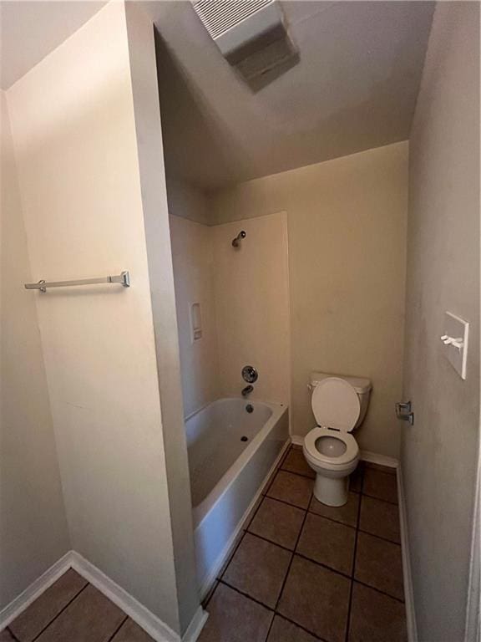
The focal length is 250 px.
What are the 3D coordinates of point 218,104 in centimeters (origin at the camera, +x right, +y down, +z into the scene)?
(-11, -108, 122)

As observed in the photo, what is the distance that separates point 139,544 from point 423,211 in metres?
1.93

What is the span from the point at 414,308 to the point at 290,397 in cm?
133

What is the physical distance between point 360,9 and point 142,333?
1.32m

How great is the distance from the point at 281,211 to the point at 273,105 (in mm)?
884

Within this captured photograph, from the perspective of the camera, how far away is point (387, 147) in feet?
5.57

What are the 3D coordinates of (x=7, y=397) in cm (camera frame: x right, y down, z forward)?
(-107, 35, 113)

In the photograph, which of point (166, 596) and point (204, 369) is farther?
point (204, 369)

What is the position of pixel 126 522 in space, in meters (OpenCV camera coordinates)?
(-0.50, 0.89, 1.08)

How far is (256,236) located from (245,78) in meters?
1.22

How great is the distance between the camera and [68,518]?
1356mm

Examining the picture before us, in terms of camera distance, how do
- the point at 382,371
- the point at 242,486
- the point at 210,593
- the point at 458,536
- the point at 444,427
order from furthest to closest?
the point at 382,371
the point at 242,486
the point at 210,593
the point at 444,427
the point at 458,536

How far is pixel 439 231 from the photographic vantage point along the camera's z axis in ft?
2.67

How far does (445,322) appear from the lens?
706mm

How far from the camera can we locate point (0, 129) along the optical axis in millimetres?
1044

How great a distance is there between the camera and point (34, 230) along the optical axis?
1.13 metres

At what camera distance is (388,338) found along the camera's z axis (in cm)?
186

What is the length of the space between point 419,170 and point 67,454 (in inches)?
91.4

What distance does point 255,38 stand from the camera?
0.84 metres

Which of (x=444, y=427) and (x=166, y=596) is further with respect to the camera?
(x=166, y=596)

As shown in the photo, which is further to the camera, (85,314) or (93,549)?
(93,549)

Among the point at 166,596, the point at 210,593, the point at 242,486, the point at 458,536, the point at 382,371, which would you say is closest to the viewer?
the point at 458,536

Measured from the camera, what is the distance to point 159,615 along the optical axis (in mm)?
1061
